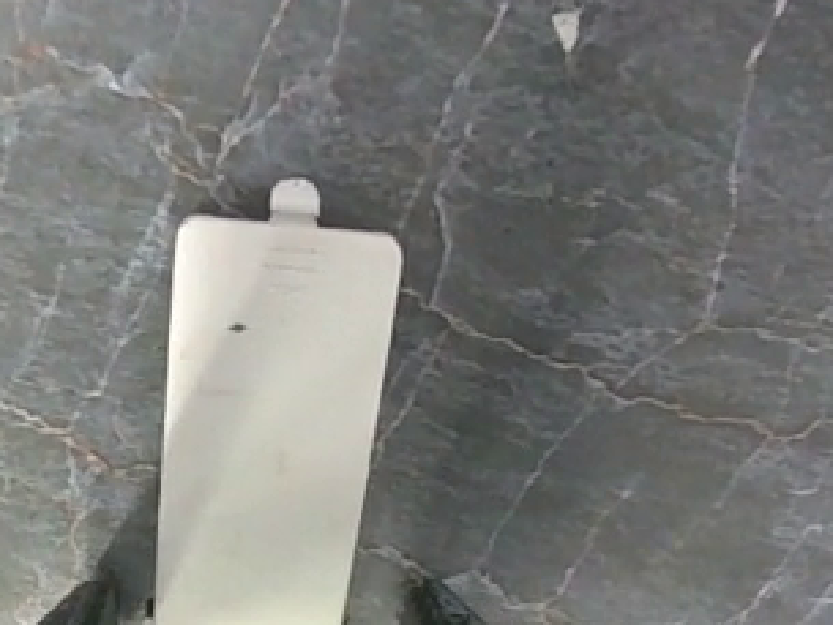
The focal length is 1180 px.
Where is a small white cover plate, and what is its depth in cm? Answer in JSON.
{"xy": [282, 282], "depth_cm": 12.7}
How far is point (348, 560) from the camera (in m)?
0.146
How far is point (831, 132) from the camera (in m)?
0.119
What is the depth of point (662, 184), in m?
0.123
